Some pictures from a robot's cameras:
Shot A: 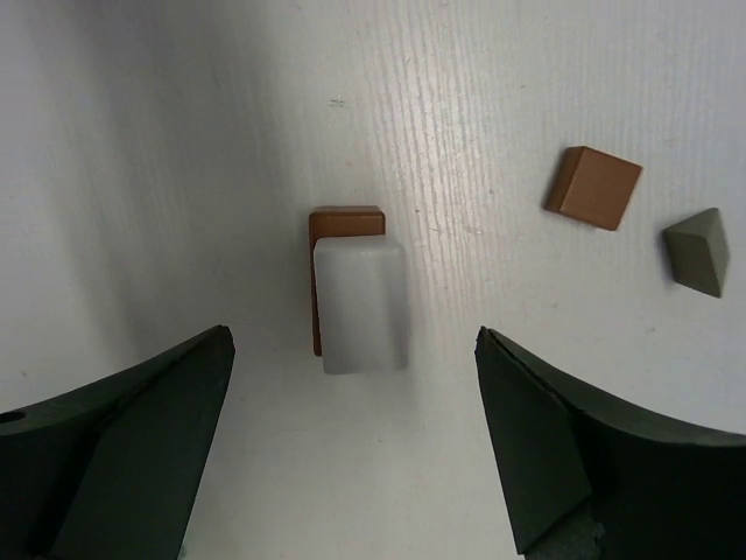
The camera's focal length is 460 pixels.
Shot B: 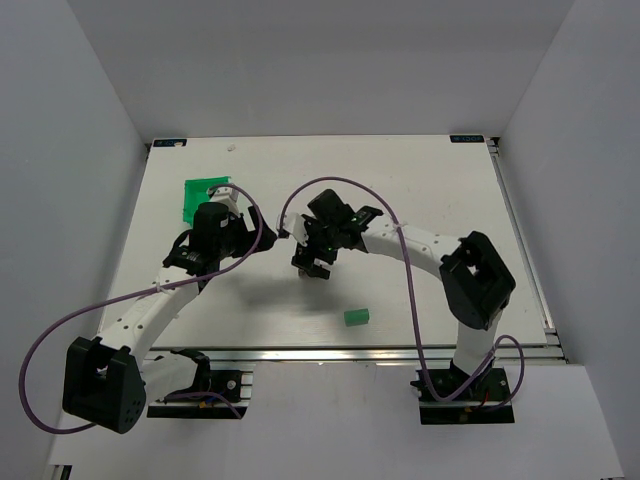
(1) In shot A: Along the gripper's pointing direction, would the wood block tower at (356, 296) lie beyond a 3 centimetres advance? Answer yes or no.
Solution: No
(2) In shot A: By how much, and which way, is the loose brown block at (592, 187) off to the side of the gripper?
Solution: Measured left/right from the fingertips, the loose brown block at (592, 187) sits 10.0 centimetres to the right.
